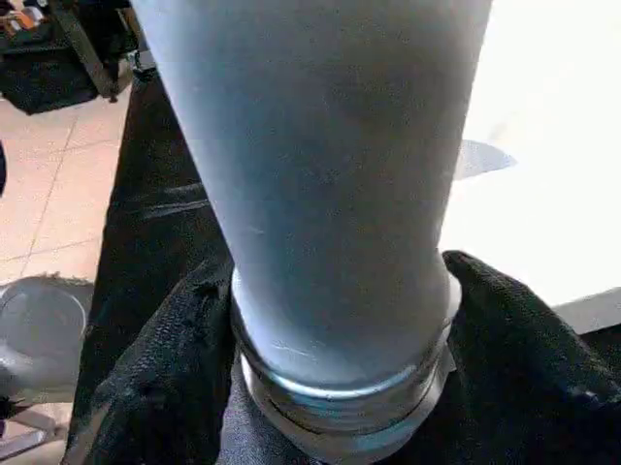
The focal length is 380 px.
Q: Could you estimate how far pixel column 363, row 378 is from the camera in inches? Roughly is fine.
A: 3
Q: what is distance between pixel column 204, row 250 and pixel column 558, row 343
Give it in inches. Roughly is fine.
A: 6
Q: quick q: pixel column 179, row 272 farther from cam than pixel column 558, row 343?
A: Yes.
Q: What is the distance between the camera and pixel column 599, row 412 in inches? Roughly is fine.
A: 2
